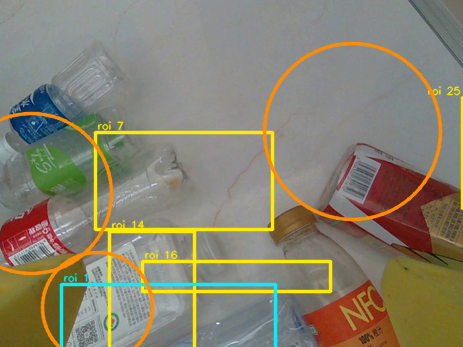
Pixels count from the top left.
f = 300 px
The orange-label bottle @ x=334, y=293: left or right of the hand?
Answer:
right
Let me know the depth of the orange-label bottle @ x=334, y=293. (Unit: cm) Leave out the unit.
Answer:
21.3
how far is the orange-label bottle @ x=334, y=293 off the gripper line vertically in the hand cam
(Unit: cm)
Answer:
down 10.7
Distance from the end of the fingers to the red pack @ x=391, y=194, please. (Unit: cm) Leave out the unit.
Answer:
16.8
